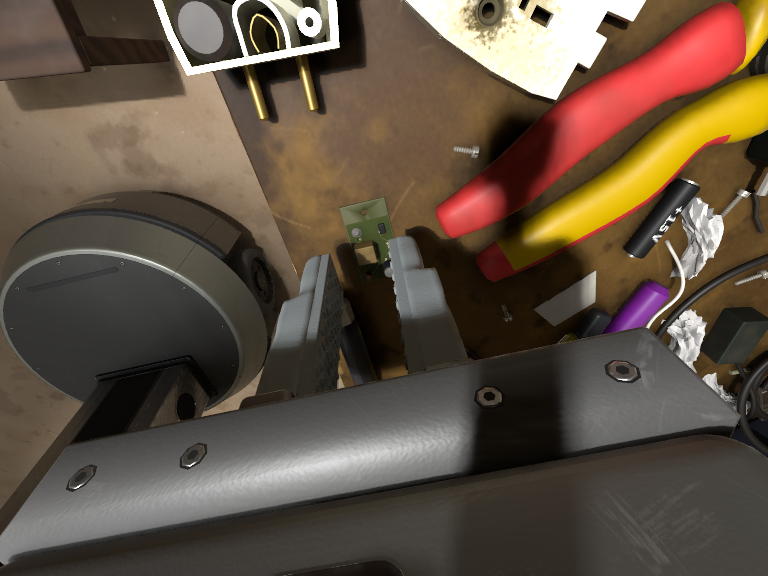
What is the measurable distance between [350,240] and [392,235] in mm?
20

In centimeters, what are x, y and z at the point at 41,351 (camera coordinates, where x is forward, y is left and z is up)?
(78.2, 73.1, -13.5)

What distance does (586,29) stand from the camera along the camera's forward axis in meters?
0.125

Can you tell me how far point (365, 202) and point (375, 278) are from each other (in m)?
0.040

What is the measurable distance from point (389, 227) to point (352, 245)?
20 millimetres

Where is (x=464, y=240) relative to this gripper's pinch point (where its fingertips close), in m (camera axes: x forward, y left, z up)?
(0.026, -0.047, 0.014)

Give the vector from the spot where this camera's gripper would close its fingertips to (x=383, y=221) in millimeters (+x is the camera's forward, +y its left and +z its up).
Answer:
(17, -8, 22)

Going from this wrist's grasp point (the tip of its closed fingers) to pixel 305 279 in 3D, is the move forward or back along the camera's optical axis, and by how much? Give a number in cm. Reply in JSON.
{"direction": "back", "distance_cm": 1.9}

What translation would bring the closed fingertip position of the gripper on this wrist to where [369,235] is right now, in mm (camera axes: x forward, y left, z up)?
(20, -1, 16)

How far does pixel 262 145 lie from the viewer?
0.490 feet

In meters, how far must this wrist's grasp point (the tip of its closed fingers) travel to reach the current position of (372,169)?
0.042

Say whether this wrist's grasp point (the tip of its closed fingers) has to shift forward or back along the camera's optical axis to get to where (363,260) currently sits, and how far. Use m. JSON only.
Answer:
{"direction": "forward", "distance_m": 0.019}

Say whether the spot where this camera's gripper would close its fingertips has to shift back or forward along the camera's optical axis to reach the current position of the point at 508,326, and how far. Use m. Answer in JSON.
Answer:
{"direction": "forward", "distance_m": 0.057}

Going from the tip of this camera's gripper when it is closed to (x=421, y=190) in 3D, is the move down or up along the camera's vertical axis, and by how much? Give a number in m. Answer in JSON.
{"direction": "up", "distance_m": 0.035}

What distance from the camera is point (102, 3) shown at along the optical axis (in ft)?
2.218

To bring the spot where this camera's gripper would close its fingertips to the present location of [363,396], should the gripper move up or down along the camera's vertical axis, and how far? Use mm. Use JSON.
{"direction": "down", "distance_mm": 28}

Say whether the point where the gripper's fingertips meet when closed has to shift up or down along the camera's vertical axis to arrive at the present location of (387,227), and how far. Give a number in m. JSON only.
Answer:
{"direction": "up", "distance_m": 0.019}

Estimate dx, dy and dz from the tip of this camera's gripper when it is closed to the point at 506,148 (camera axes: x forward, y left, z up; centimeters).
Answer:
(0.3, -6.0, 5.0)

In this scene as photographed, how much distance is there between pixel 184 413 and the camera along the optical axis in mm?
764

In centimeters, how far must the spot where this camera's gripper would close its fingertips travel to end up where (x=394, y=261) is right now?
2.6
